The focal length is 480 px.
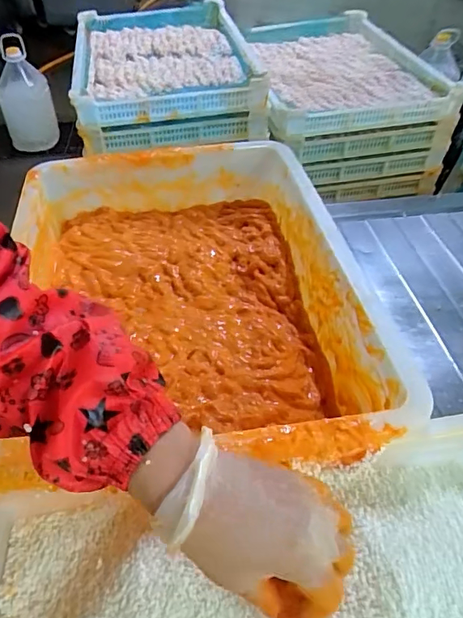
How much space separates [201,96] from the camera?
0.908 m

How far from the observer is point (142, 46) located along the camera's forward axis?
116.0cm

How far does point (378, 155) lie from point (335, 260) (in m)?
0.656

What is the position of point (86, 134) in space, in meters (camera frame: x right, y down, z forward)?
(-0.284, -0.340, 0.908)

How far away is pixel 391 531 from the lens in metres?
0.356

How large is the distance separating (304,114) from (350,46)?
0.540 metres

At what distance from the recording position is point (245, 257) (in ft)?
2.188

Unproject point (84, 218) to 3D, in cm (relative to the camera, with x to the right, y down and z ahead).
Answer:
(-22.4, -13.8, 70.8)

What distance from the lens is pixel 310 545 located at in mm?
265

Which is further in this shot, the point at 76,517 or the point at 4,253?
the point at 76,517

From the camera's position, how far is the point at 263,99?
3.110ft

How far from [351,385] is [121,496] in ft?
0.853

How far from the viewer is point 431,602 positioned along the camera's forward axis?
32.1 centimetres

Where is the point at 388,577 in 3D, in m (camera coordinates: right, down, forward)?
(0.105, 0.181, 0.331)

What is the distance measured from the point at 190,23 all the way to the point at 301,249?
3.136 feet

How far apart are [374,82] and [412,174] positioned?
0.805ft

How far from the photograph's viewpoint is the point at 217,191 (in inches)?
29.32

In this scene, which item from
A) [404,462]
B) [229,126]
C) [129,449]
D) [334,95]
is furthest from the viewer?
[334,95]

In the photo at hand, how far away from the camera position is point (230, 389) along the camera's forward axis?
514 mm

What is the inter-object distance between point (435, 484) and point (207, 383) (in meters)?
0.232

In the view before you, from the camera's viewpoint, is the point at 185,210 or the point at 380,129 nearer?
the point at 185,210

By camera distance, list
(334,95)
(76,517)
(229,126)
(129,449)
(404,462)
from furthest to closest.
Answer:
(334,95)
(229,126)
(404,462)
(76,517)
(129,449)

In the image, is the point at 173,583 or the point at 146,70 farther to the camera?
the point at 146,70
